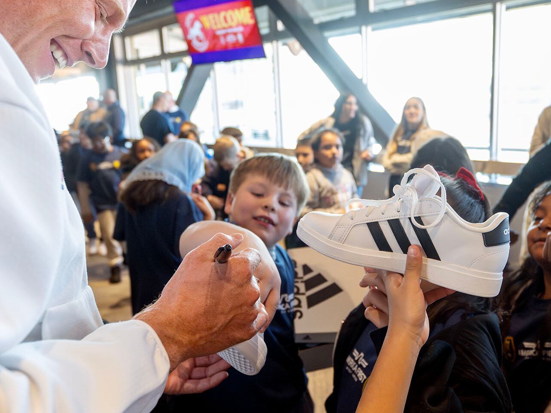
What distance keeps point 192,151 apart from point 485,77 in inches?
162

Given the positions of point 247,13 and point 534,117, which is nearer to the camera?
point 534,117

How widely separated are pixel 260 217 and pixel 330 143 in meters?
2.00

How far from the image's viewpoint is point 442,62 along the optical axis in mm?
6498

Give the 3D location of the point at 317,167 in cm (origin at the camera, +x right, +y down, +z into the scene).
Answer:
(37, -32, 409)

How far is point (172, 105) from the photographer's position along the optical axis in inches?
307

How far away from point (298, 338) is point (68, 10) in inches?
75.7

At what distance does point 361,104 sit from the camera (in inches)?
271

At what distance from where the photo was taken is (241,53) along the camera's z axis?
7.60 metres

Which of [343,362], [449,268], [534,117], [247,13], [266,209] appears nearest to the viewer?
[449,268]

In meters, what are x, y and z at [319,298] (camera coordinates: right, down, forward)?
(0.25, 0.47, 2.60)

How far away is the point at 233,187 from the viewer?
2.29 meters

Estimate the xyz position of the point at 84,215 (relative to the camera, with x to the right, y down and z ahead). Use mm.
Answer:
(-2554, 112, 7424)

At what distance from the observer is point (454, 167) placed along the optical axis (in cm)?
263

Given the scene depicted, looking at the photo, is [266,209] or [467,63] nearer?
[266,209]

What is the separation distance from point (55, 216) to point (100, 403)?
242 millimetres

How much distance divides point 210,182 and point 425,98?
3815mm

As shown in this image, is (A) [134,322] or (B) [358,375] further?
(B) [358,375]

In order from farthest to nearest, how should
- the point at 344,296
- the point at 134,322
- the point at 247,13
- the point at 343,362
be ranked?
the point at 247,13
the point at 344,296
the point at 343,362
the point at 134,322

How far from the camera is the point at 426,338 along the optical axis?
0.98 m

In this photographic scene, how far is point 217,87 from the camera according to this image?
11.3 m

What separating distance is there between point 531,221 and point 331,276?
1087 mm

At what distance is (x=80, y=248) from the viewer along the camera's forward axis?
36.8 inches
